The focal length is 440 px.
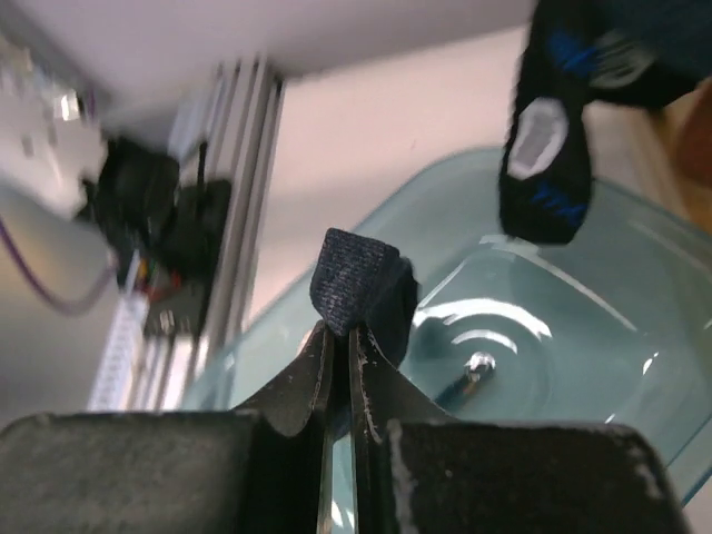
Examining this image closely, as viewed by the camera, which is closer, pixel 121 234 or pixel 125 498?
pixel 125 498

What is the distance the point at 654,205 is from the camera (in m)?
0.334

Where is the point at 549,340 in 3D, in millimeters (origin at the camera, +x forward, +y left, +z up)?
(332, -148, -54)

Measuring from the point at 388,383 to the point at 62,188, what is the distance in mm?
351

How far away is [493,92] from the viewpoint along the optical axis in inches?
18.11

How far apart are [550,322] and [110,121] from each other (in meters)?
0.683

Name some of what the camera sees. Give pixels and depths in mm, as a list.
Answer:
- navy sock [358,278]: 127 mm

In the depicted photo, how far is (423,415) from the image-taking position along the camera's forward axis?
7.3 cm

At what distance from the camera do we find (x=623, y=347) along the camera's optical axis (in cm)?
31.2

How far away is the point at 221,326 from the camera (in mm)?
443

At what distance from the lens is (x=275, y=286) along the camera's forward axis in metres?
0.440

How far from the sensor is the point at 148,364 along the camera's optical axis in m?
0.442

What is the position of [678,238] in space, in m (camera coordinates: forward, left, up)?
(0.316, -0.236, 0.023)

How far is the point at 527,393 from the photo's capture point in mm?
321

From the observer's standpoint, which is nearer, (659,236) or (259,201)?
(659,236)

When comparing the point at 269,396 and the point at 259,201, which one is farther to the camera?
the point at 259,201

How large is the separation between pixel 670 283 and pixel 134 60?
0.710 m

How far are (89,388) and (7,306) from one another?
20.7 cm
